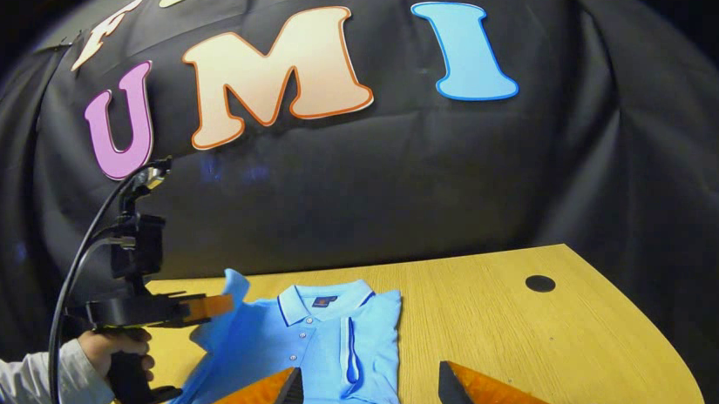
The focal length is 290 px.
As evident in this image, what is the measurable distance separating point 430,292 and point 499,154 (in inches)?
12.78

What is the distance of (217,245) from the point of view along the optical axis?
1.776 feet

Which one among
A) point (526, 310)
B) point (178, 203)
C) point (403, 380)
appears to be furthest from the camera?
point (178, 203)

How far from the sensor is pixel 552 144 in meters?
0.48

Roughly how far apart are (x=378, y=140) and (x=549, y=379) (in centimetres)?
48.0

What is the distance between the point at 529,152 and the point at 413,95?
26.3 centimetres

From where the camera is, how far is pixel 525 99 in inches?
17.90

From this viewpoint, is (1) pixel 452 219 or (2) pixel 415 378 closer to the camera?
(2) pixel 415 378

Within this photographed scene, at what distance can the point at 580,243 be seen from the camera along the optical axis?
53.6 cm

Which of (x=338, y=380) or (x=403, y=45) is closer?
(x=338, y=380)

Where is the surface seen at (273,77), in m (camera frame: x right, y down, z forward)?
(-0.156, -0.266, 0.449)

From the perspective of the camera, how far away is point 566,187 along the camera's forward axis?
514 millimetres

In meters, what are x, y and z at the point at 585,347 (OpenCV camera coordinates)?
(0.293, 0.192, 0.218)

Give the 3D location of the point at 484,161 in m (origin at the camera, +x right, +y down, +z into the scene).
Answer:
(0.235, -0.096, 0.490)

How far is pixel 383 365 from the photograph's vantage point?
265mm

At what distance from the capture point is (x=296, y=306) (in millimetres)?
422

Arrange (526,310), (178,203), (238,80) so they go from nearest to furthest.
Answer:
(526,310) → (238,80) → (178,203)

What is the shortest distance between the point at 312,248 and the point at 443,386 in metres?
0.45

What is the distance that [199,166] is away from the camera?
48.2cm

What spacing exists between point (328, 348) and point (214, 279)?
0.39 metres

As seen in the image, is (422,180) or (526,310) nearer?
(526,310)

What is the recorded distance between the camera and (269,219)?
52.5 centimetres

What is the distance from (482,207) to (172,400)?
638mm
